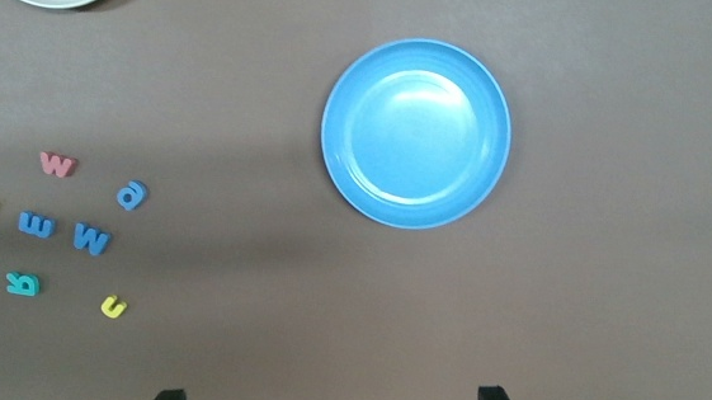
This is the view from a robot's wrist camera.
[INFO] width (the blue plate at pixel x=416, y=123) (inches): 7.8
